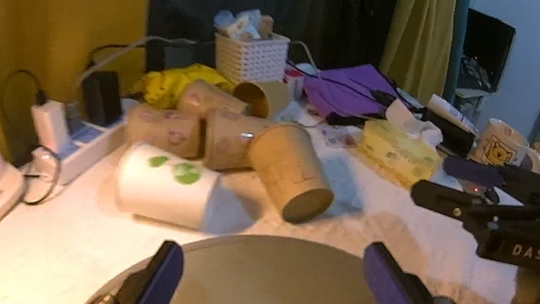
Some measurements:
### The tan paper cup at <284, 158>: how long?
Around 9.9 centimeters

### How wide is the tan paper cup at <284, 158>, so I know how far to open the claw?
Around 5.7 centimeters

### How far off is the tan paper cup at <284, 158> from whoever took this picture?
Around 26.1 centimeters

